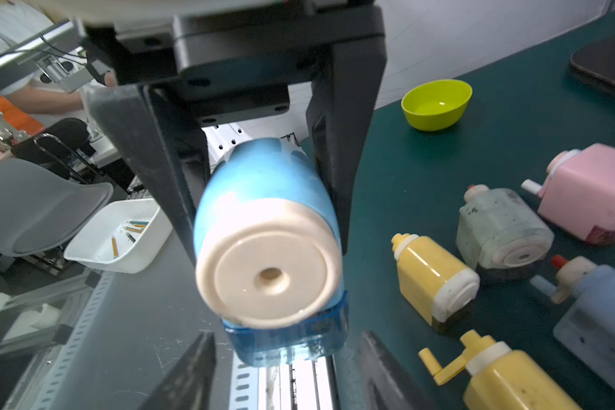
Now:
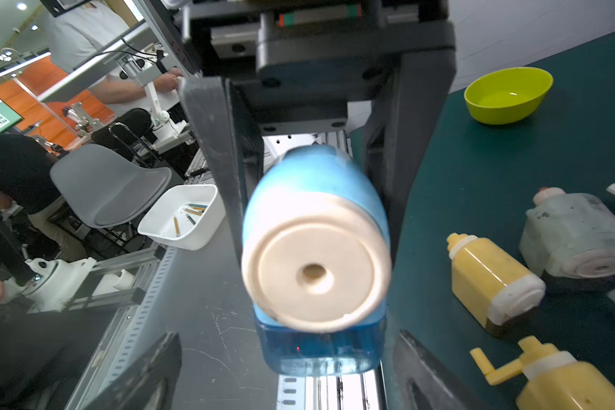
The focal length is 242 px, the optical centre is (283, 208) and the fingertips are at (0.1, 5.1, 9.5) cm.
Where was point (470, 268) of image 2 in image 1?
[413, 267]
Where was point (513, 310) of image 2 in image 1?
[453, 306]
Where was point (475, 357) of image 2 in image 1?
[423, 358]
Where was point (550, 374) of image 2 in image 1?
[490, 367]
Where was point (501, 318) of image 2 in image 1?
[444, 315]
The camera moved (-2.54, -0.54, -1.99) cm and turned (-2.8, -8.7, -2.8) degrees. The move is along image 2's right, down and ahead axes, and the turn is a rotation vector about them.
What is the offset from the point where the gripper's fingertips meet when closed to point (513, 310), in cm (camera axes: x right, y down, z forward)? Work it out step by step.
In image 1: (453, 306)
Lens distortion: small
With the camera's turn undone = (453, 306) rotated by (2.8, 8.7, 2.8) degrees = (505, 314)
Shift in x = 505 − 513 = -8 px, too small to triangulate
Depth ≈ 22.7 cm
Right of the camera ≈ 21.6 cm
Down from the camera ≈ 9.1 cm
From the fingertips = (right, down, depth) − fingertips = (21.6, 9.1, 22.7) − (0.1, 5.1, 9.5) = (21.5, 4.0, 13.2) cm
Between the fingers? no
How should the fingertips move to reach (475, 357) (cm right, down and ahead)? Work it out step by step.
In image 1: (423, 358)
Lens distortion: small, but non-square pixels can throw off triangulation
Depth ≈ 24.5 cm
Right of the camera ≈ 19.4 cm
Down from the camera ≈ 14.2 cm
From the fingertips = (right, down, depth) − fingertips = (19.4, 14.2, 24.5) − (0.1, 5.1, 9.5) = (19.3, 9.1, 15.0) cm
Between the fingers? no
